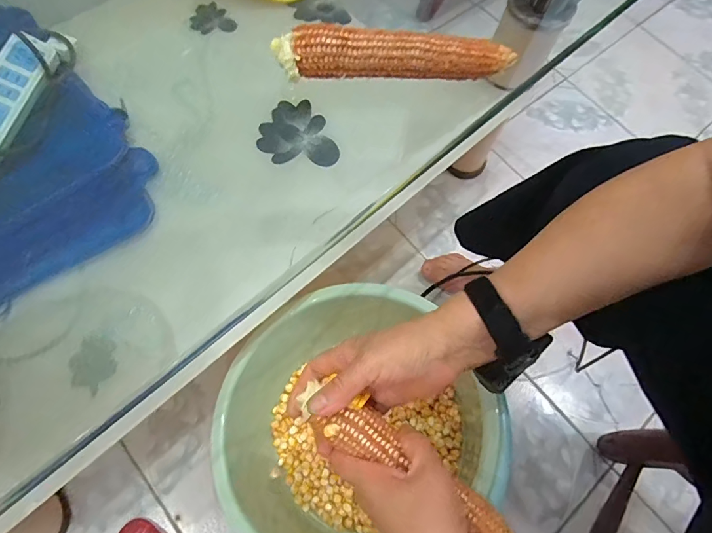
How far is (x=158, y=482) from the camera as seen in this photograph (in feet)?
2.169

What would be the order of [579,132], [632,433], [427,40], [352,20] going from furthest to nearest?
1. [579,132]
2. [352,20]
3. [632,433]
4. [427,40]

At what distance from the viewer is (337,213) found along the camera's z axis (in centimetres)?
58.3

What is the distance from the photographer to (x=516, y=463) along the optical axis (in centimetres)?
72.4

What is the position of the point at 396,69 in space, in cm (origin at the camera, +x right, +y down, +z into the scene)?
(3.8, -18.2, 39.1)

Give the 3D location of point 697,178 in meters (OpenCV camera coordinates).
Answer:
(0.226, -0.058, 0.280)

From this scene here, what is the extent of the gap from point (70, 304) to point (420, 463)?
0.462 meters

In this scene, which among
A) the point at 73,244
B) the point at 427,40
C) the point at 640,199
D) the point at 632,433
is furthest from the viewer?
the point at 632,433

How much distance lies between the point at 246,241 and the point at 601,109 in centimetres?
94.8

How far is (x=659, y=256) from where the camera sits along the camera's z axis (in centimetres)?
29.7

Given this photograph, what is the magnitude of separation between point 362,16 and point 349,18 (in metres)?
0.526

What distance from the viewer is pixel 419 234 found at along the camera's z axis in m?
0.856

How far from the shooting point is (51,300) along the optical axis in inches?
20.45

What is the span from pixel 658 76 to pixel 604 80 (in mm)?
170

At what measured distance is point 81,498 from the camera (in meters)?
0.653

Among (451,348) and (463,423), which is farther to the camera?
(463,423)

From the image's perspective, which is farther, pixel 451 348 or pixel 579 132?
pixel 579 132

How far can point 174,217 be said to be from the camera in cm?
56.8

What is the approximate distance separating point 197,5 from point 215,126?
272 millimetres

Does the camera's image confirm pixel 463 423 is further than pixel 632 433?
No

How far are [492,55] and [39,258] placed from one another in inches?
22.41

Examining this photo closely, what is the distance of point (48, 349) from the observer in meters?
0.503

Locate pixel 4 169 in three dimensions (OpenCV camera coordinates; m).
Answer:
(-0.451, -0.124, 0.544)
